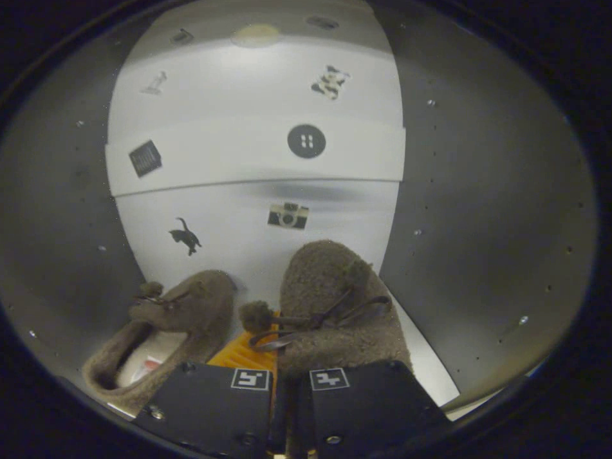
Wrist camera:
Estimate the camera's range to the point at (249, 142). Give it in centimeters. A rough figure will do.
It's about 18 cm away.
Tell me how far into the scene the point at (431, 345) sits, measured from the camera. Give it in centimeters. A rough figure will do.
I'd estimate 16 cm.
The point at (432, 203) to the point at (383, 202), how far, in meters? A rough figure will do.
Around 0.07 m, point to point.
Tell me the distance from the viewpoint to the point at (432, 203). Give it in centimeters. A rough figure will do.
Close to 19 cm.
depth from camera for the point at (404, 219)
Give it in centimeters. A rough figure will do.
Roughly 24 cm.
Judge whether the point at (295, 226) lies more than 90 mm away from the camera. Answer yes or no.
Yes
